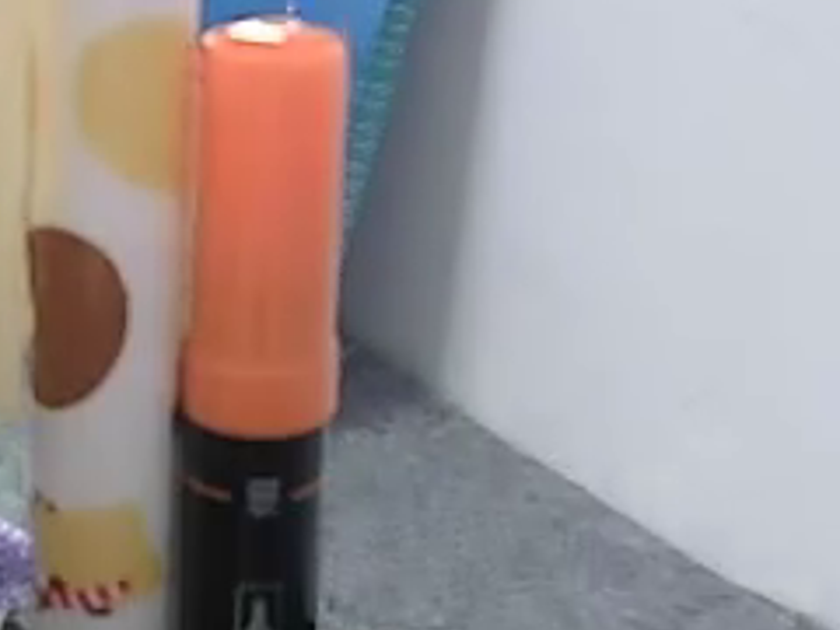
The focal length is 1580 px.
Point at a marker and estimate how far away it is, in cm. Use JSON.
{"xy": [257, 407], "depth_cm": 11.6}
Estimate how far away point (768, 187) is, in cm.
47.1
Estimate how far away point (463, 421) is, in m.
0.572
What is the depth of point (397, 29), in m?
0.525
